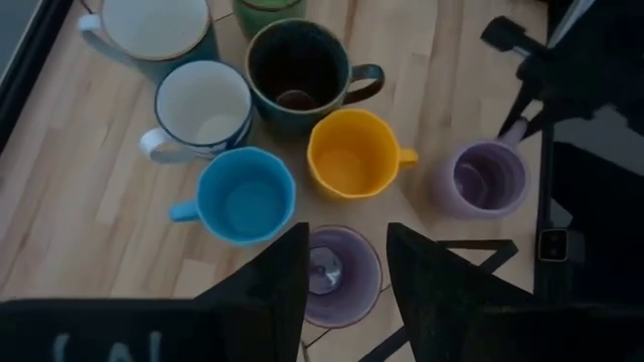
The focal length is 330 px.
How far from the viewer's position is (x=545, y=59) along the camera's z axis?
0.305 metres

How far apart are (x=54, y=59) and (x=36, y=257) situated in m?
0.255

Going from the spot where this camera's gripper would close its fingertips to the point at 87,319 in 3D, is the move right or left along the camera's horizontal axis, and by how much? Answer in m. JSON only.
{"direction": "left", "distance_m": 0.036}

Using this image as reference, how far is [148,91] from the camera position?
43.3cm

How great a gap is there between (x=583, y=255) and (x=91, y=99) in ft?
2.191

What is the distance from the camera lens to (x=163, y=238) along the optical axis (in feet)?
1.295

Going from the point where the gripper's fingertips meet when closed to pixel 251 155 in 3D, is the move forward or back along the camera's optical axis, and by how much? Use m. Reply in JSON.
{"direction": "forward", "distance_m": 0.193}

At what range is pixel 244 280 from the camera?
0.067m

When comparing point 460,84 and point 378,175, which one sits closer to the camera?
point 378,175

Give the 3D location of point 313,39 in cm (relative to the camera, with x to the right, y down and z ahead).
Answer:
(-1.1, -14.3, 32.2)

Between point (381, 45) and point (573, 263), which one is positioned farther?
point (381, 45)

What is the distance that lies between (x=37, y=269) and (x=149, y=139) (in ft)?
0.780

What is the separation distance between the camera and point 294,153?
0.398 metres

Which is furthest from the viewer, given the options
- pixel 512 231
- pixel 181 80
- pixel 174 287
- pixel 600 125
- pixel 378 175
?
pixel 600 125

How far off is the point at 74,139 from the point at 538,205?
0.639 metres

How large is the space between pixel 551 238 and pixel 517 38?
0.915ft

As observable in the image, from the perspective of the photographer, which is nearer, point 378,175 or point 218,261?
point 378,175

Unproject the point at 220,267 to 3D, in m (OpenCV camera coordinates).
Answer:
(-0.126, 0.103, 0.397)

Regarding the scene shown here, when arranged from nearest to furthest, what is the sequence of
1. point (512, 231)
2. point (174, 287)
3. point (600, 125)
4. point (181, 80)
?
point (181, 80)
point (174, 287)
point (512, 231)
point (600, 125)

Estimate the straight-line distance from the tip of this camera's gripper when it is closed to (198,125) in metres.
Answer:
0.220

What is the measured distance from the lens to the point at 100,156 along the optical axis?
0.406 m

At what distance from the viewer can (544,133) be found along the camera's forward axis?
0.500 meters

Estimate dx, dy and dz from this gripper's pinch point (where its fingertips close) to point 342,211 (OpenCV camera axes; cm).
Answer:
(1.2, 1.4, 28.2)

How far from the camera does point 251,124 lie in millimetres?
303

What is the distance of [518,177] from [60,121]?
548 millimetres

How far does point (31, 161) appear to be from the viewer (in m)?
0.393

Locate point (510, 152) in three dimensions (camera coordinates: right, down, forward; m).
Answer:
(0.198, -0.034, 0.343)
